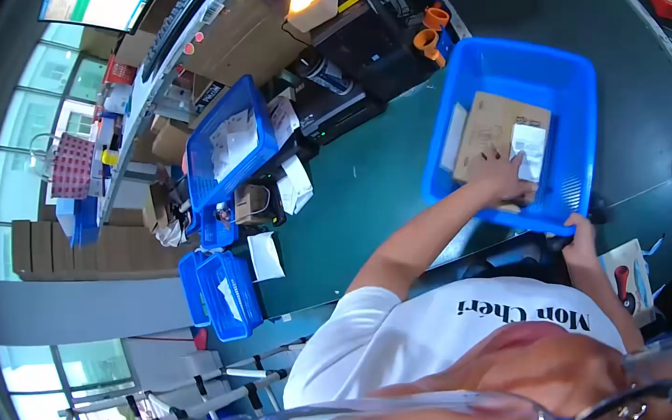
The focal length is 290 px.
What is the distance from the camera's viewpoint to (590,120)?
42.3 cm

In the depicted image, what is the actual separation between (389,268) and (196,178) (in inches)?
38.35

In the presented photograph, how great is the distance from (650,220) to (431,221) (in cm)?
56.9

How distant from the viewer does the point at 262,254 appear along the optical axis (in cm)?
110.0

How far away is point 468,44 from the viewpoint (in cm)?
58.9

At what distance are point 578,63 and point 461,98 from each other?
317mm

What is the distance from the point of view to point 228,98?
1.034 m

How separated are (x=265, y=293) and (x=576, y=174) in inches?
44.60

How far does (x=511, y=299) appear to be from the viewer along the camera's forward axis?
26.3cm

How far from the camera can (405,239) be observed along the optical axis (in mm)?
431

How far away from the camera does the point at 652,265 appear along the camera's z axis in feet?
1.218

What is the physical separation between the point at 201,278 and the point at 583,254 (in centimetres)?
139.8

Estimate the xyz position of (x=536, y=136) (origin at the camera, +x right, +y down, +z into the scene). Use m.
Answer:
(0.438, -0.171, 0.518)

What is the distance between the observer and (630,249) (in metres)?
0.393

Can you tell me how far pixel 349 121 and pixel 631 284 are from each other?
913 mm

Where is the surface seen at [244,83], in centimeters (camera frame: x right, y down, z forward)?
(-36.9, -47.0, 99.7)

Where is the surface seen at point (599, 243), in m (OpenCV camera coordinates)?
(0.555, 0.073, 0.428)

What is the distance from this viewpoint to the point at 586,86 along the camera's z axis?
42.7cm
